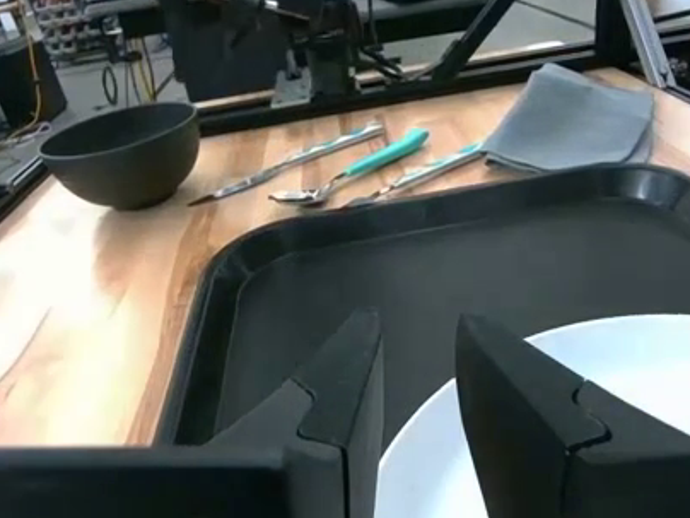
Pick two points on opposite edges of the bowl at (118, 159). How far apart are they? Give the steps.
Actual size ~ 13.4 cm
Opposite edges: (54, 174), (198, 145)
Apparent size = sqrt((198 - 54)**2 + (174 - 145)**2) = 147 px
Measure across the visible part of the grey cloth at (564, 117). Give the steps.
Actual size ~ 13.7 cm
Opposite edges: (504, 117), (651, 117)
Apparent size = 651 - 504 = 147 px
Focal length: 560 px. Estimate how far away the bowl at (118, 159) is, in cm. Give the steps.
Depth = focal length * actual size / apparent size = 560 * 13.4 / 147 = 51.0 cm
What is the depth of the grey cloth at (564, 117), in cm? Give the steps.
Depth = focal length * actual size / apparent size = 560 * 13.7 / 147 = 52.2 cm
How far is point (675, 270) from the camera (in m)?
0.348
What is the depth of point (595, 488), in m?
0.049
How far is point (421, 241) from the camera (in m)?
0.421
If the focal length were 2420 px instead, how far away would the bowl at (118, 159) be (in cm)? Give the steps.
Depth = focal length * actual size / apparent size = 2420 * 13.4 / 147 = 220.6 cm
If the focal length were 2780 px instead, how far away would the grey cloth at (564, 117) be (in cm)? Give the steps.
Depth = focal length * actual size / apparent size = 2780 * 13.7 / 147 = 259.1 cm
